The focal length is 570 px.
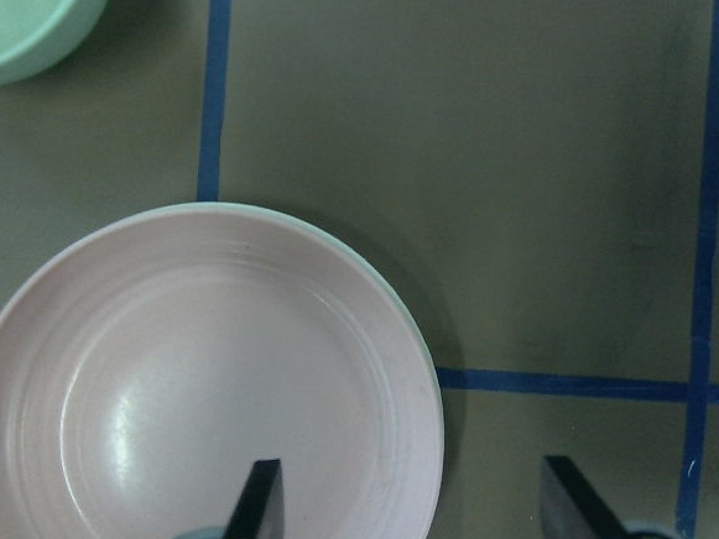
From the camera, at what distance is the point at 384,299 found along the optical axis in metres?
0.256

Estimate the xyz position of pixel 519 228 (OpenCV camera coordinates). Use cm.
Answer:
(8.2, -2.1, 29.4)

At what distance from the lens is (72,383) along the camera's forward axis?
27.1cm

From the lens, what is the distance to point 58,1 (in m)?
0.282

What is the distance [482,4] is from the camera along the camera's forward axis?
11.58 inches

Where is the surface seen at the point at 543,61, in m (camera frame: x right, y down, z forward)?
(0.095, -0.107, 0.294)

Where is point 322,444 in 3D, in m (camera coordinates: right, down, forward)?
(-0.019, 0.087, 0.285)

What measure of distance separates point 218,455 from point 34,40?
7.95 inches

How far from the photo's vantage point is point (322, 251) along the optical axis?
0.841ft

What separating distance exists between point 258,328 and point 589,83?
211mm

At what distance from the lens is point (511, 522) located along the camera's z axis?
11.58 inches

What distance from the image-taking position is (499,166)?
0.965 ft

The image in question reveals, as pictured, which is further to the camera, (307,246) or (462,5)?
(462,5)

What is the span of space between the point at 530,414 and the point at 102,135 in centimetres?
26.0

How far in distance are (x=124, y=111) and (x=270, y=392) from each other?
15.9 centimetres

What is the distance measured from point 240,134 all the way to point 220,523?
7.71 inches

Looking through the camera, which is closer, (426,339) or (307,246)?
(307,246)

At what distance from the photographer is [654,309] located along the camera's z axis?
0.295 metres

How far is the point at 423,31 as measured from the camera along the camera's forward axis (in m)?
0.294

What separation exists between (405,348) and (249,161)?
0.403 feet
